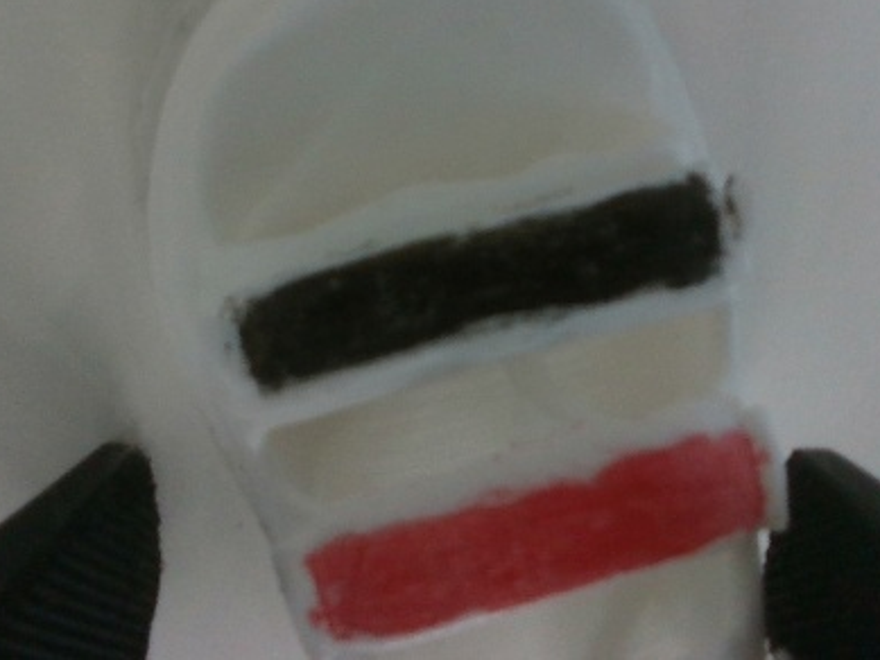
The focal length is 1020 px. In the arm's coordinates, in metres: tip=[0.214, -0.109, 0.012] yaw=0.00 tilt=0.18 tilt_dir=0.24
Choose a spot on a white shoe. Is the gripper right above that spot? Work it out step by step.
White shoe: at (471, 276)
Going straight down, the gripper lands at: (428, 471)
Offset right in the image ≈ -0.003 m
Offset up in the image ≈ 0.039 m
Image right, in the arm's axes = (cos(yaw), sin(yaw)) = (cos(0.00), sin(0.00)) = (1.000, 0.000)
Image up, in the arm's axes = (-sin(yaw), cos(yaw)) = (0.000, 1.000)
Move = offset right * image right + offset up * image up = -0.003 * (1.000, 0.000) + 0.039 * (0.000, 1.000) = (-0.003, 0.039) m
Goal = tip + move = (0.214, -0.109) + (-0.003, 0.039) = (0.211, -0.070) m
Distance to move = sqrt((-0.003)^2 + 0.039^2) = 0.039 m
Lined up (within 0.02 m)? 0.039 >= 0.02, so no
